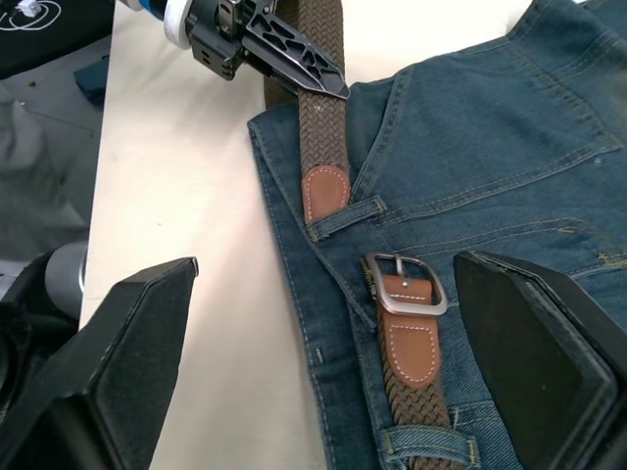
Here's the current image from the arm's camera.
- the spot at pixel (452,204) camera range: 25 cm
- dist the braided belt at (315,117) to the buckle at (405,286): 12 cm
- the spot at pixel (418,447) vs the buckle at (405,286) nearer: the spot at pixel (418,447)
- camera-to-braided belt at (315,117) distance: 25 cm
- dist the spot at pixel (518,232) to the spot at pixel (521,97): 13 cm
- sensor-to-spot at pixel (521,97) distance: 30 cm
- nearer to lens (the spot at pixel (383,259) / the spot at pixel (453,86)): the spot at pixel (383,259)
- the spot at pixel (369,226) depth value: 24 cm
